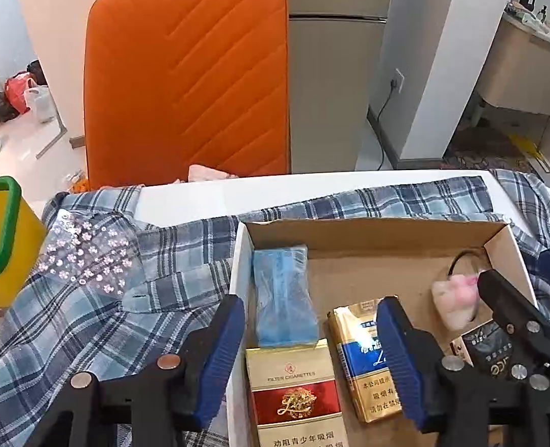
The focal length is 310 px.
Which is closest to the camera between the orange chair at (188, 77) and the surface at (192, 24)? Format: JSON

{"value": "surface at (192, 24)"}

Depth estimate for the blue plaid shirt at (71, 340), please. Answer in centimeters. Format: JSON

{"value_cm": 18.5}

Give me the depth of the shallow cardboard box at (375, 231). Answer in centimeters. Format: JSON

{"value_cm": 24.0}

What is the Euclidean distance between the red cigarette pack at (297, 406) and the orange chair at (188, 77) in centimeters? Format: JSON

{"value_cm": 43.6}

Which has the lower depth value, the white table at (309, 193) or the flowered plastic bag at (89, 254)? Format: JSON

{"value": "flowered plastic bag"}

Estimate the true distance between the blue plaid shirt at (71, 340) and the flowered plastic bag at (89, 254). Answer in centimeters. Format: JSON

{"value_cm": 8.2}

